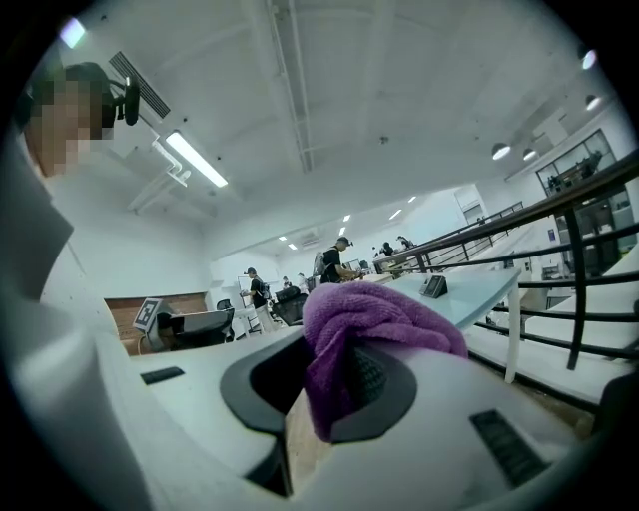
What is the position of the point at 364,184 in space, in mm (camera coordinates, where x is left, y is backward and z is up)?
(-979, -3085, 1498)

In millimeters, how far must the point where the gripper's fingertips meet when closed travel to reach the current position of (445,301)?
781

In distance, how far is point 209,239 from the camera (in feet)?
10.046

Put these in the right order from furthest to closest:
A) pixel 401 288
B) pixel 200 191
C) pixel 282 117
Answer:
1. pixel 200 191
2. pixel 282 117
3. pixel 401 288

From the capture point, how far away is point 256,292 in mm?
2906

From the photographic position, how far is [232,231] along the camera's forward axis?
10.046ft

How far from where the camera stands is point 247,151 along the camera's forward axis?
217.0 centimetres

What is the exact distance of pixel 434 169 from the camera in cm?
304.0

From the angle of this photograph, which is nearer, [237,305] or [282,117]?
[282,117]

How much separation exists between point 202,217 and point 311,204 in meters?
2.540

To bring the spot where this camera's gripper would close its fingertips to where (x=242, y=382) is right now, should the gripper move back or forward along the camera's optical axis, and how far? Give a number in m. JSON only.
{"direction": "back", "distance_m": 0.060}

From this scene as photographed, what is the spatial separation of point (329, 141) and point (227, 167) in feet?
6.640

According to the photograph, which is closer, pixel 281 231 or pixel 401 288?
pixel 401 288

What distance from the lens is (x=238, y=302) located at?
366.3 centimetres

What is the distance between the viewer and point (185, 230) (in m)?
2.599

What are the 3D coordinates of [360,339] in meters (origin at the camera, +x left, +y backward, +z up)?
(-0.023, -0.077, -0.050)

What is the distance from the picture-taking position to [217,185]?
79.52 inches

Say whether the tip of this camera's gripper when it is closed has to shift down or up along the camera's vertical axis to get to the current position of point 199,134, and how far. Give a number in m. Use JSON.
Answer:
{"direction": "up", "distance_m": 1.772}

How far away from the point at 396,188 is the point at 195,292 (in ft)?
16.013

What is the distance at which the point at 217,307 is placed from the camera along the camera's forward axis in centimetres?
230.7

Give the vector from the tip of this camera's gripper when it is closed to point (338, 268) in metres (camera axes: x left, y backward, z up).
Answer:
(-0.274, -2.035, -0.186)

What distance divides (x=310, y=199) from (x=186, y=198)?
8.383 feet

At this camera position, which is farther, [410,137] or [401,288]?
[410,137]

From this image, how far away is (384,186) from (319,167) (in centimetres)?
151.2

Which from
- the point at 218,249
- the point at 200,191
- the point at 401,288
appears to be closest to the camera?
the point at 401,288

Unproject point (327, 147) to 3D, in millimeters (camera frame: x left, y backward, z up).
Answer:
(-159, -2752, 2169)

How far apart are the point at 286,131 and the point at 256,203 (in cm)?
162.7
